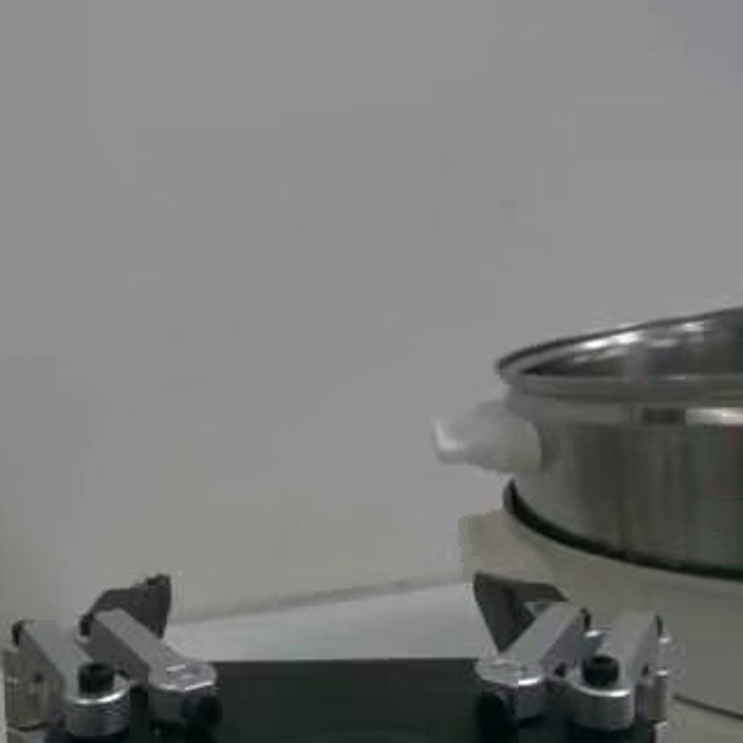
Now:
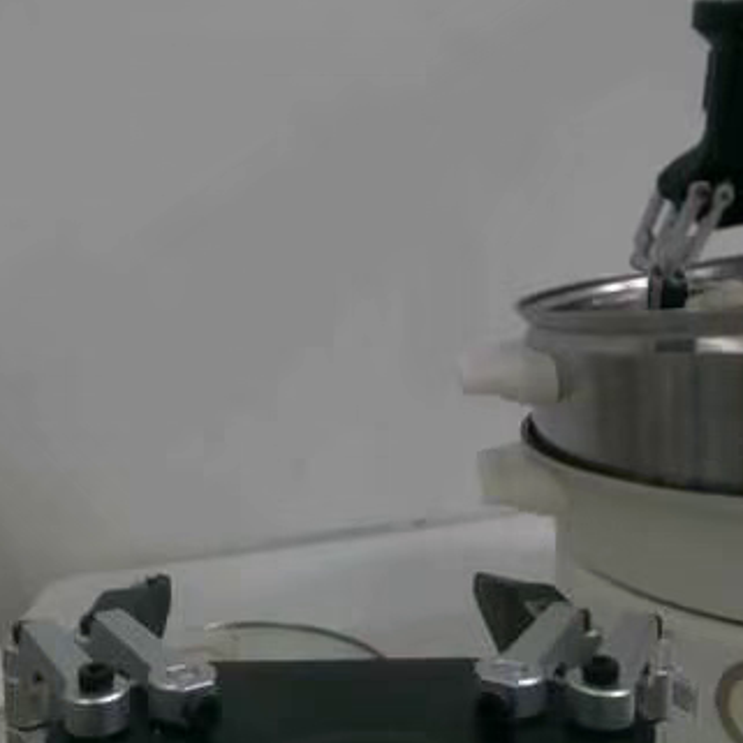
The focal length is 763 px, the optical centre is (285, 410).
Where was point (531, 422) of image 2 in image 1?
[513, 491]
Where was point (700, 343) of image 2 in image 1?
[690, 414]
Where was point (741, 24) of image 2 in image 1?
moved
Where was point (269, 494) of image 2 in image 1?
[246, 555]
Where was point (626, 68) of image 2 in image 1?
[603, 121]
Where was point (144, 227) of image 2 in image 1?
[117, 281]
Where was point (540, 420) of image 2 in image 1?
[522, 489]
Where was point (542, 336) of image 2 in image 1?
[523, 401]
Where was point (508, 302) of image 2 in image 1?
[488, 362]
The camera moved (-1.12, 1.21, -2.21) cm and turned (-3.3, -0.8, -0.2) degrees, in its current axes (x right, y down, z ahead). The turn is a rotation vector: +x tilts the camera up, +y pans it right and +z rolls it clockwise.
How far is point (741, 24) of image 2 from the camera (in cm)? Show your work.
Same point in image 1: it moved, so can't triangulate
Depth by eye ≈ 35.3 cm
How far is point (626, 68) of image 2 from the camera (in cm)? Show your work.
Same point in image 1: (603, 121)
Lens distortion: small
Without the rotation = (603, 121) rotated by (3.3, 0.8, 0.2) degrees = (625, 69)
Disparity in x = 625 - 626 = -1 px, too small to triangulate
Depth by eye ≈ 63.5 cm
